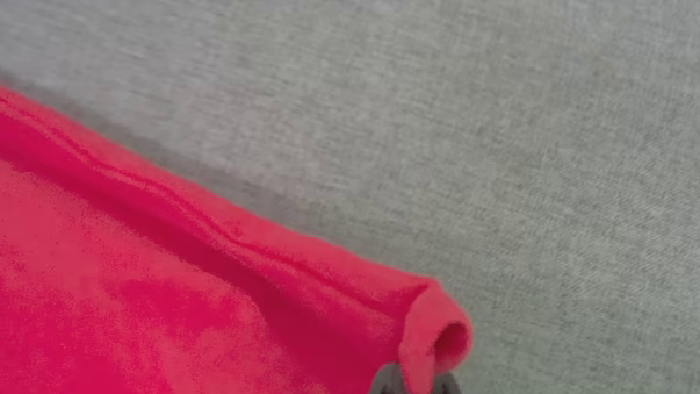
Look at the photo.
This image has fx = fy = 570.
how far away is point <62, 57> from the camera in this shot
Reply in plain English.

Judging by eye, point <62, 57> is 16.7 cm from the camera.

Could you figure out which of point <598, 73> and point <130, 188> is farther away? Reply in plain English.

Of the two, point <598, 73> and point <130, 188>, the farther is point <598, 73>.

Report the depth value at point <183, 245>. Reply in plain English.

Point <183, 245> sits 13.7 cm from the camera.

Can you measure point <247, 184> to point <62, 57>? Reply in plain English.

The 3D distance between point <247, 184> and point <62, 57> comes to 6.3 cm.

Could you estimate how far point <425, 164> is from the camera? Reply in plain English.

The distance from the camera to point <425, 164> comes out to 15.4 cm.

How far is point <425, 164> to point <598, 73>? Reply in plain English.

The actual distance between point <425, 164> and point <598, 73> is close to 5.8 cm.

